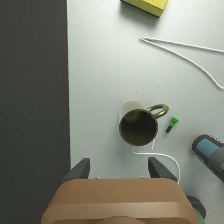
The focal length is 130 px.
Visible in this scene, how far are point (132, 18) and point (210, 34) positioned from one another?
0.173 m

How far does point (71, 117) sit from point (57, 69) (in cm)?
76.4

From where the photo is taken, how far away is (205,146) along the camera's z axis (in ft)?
0.910

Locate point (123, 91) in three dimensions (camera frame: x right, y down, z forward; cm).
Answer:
(2.7, -4.8, 30.9)

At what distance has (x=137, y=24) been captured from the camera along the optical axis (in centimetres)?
27.7

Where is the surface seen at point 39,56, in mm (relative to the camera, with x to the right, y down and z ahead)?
(-504, -388, 954)

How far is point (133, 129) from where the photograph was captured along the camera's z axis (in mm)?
308

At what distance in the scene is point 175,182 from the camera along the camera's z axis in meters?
0.091

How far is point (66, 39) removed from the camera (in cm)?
91.8

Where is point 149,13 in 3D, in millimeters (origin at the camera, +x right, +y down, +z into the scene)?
(79, -204, 268)

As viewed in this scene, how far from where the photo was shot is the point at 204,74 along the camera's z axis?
0.288m

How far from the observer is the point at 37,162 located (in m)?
1.137

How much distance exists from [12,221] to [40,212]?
0.302m

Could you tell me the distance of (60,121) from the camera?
1.046 m

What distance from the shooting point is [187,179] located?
34.8 centimetres
